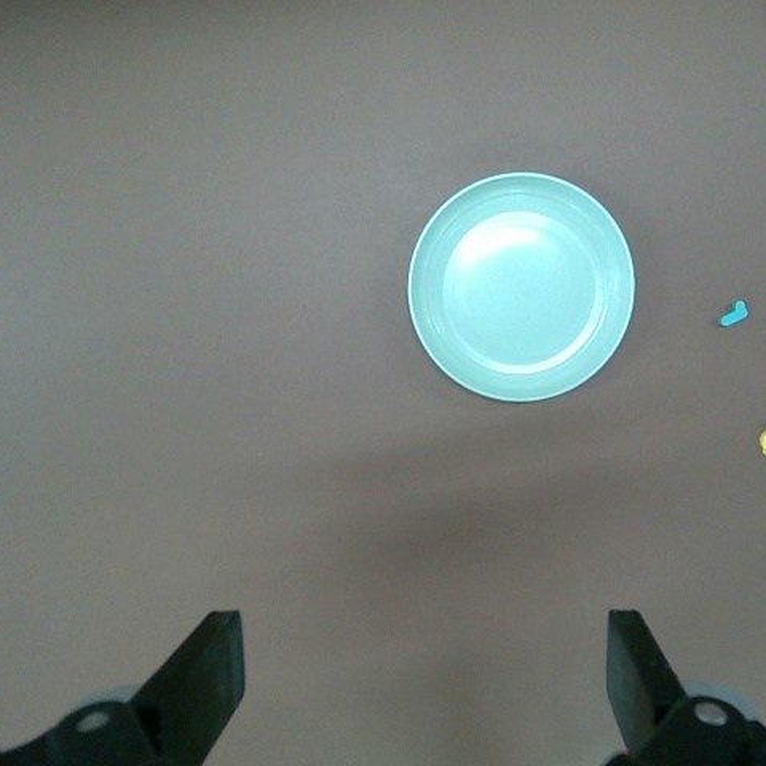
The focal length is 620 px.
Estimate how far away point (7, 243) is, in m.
0.547
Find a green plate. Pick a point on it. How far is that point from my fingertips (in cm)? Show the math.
Where the fingertips would meet: at (427, 623), depth ≈ 16.4 cm
Green plate: at (522, 286), depth ≈ 55.5 cm
Ahead = object depth - fingertip depth = 55.5 - 16.4 = 39.1 cm
Right of the fingertips ≈ 6.1 cm
Down from the fingertips ≈ -15.5 cm
Total distance = sqrt(ahead^2 + right^2 + down^2) = sqrt(39.1^2 + 6.1^2 + (-15.5)^2) = 42.5 cm
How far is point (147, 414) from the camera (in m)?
0.572
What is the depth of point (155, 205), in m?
0.545
